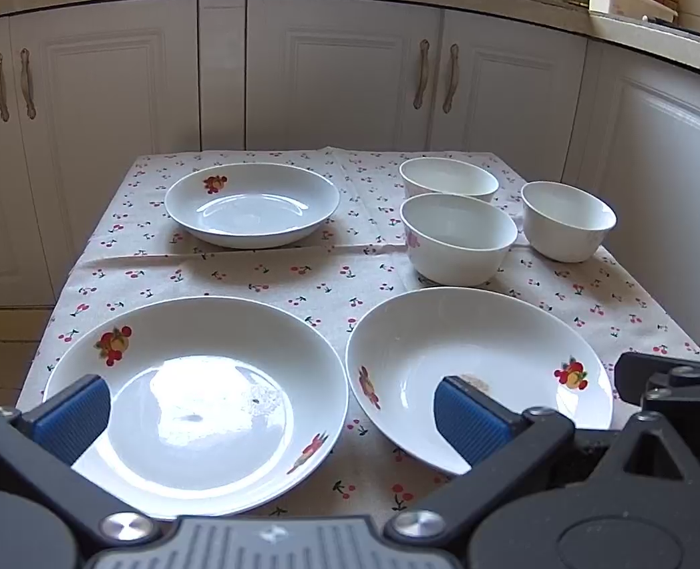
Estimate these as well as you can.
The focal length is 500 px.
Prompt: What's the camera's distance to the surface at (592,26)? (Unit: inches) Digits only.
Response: 34.1

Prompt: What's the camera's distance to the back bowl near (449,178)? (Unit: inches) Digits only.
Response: 22.5

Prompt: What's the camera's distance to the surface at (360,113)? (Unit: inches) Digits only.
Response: 37.2

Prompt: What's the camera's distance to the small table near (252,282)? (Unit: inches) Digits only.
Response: 16.6

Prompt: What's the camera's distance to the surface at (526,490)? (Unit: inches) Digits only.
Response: 3.0

